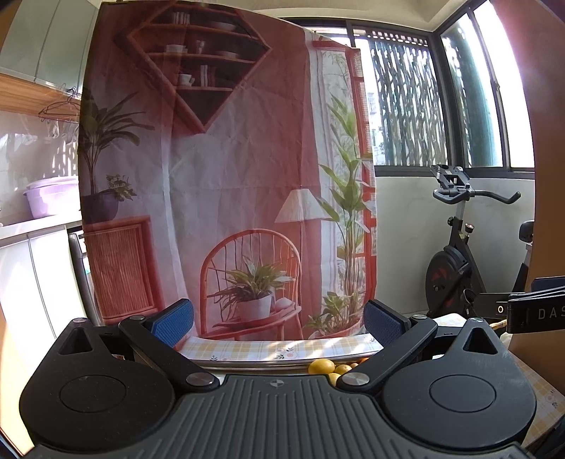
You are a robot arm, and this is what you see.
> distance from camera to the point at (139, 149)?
64.6 centimeters.
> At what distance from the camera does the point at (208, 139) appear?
75.5 centimeters.
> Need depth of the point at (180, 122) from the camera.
70.0 centimeters.
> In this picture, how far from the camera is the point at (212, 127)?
75.3 centimeters.
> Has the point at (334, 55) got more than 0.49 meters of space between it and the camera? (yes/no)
Yes.
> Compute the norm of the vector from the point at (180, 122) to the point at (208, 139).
10.4 centimeters.
